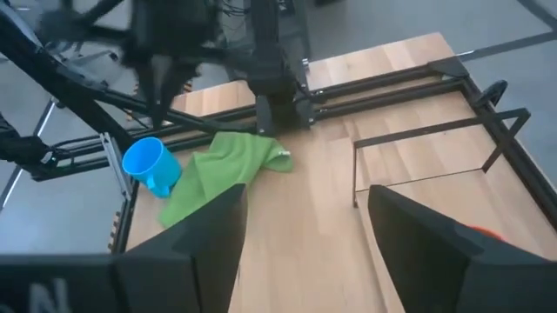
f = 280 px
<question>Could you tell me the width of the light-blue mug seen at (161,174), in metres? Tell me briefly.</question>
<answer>Just about 0.078 metres.</answer>
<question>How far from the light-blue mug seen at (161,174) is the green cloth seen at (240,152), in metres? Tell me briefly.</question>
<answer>Best guess: 0.161 metres.</answer>
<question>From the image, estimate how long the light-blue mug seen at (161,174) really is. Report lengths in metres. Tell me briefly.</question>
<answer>around 0.115 metres</answer>
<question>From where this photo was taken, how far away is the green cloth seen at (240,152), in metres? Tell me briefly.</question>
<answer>0.581 metres, roughly.</answer>
